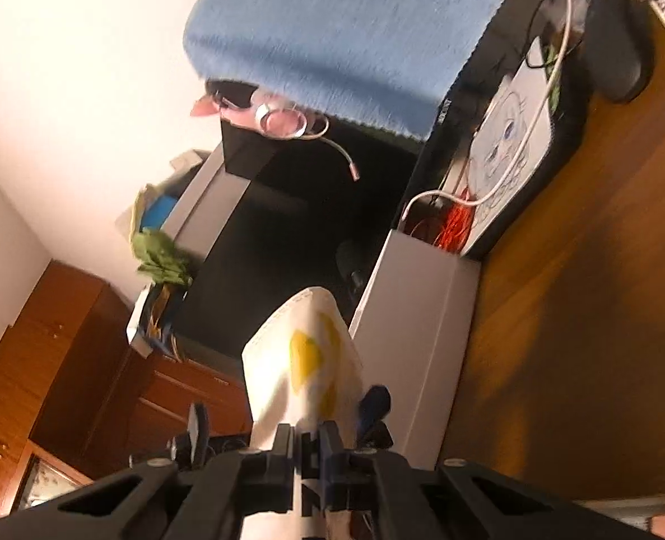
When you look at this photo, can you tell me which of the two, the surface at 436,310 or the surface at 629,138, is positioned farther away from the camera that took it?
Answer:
the surface at 436,310
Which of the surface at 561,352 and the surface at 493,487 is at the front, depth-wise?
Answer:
the surface at 493,487
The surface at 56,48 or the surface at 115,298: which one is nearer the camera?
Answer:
the surface at 56,48
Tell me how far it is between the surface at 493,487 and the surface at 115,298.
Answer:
approximately 2.487 m
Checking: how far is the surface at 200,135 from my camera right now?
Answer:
approximately 0.936 m
